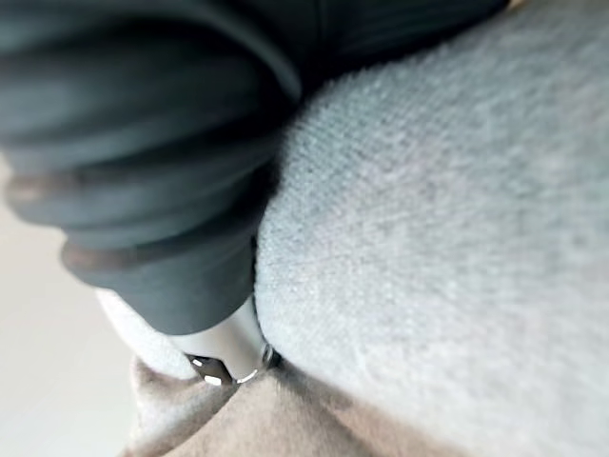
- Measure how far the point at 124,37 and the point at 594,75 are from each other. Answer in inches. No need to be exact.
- Somewhere around 2 inches.
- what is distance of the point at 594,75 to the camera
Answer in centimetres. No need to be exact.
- 3 centimetres, roughly.
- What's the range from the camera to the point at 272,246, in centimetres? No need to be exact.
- Maybe 7 centimetres.
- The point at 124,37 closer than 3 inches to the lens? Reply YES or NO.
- YES
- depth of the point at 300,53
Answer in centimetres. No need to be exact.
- It's about 4 centimetres away.
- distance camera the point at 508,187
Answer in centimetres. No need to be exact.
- 4 centimetres.
